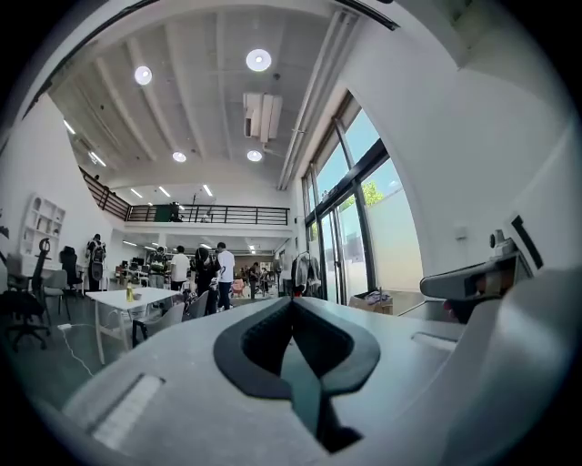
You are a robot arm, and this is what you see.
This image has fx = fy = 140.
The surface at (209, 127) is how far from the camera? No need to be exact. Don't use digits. Twelve feet.
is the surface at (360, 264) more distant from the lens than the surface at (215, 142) No.
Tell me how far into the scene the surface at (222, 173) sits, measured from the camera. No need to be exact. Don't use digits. Sixteen feet.
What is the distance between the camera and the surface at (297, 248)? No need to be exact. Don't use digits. Fifteen feet.
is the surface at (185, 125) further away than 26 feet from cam No.
